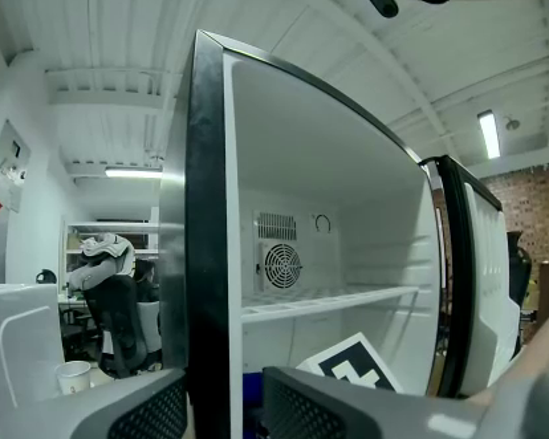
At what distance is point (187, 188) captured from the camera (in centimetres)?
9.3

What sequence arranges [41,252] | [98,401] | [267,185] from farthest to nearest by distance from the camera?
[41,252], [267,185], [98,401]

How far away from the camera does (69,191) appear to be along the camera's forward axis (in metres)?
2.22

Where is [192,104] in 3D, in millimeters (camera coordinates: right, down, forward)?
(-43, -70, 108)

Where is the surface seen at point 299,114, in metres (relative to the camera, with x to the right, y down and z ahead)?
(0.028, -0.107, 0.208)

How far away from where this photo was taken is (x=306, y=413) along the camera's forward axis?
0.05 m

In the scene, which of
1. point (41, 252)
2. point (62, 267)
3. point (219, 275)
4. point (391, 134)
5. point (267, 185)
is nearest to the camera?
point (219, 275)

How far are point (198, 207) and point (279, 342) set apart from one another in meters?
0.34

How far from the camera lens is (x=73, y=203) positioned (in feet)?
7.63

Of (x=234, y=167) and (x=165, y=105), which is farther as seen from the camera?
(x=165, y=105)

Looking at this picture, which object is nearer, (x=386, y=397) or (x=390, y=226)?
(x=386, y=397)

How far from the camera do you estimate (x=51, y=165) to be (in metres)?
1.63

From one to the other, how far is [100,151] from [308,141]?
11.152 feet

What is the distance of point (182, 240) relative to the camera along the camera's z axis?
8.9cm

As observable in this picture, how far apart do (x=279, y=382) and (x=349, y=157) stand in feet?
0.95

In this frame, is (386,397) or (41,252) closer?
(386,397)

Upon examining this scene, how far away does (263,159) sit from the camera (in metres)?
0.28

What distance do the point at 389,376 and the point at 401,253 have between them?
0.27 meters

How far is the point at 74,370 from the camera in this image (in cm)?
19.0

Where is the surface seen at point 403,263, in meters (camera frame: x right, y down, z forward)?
(0.242, 0.069, 0.352)

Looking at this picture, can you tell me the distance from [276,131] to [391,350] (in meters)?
0.42

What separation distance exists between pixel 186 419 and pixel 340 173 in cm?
35.9

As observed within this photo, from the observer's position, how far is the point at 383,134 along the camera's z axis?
256 millimetres
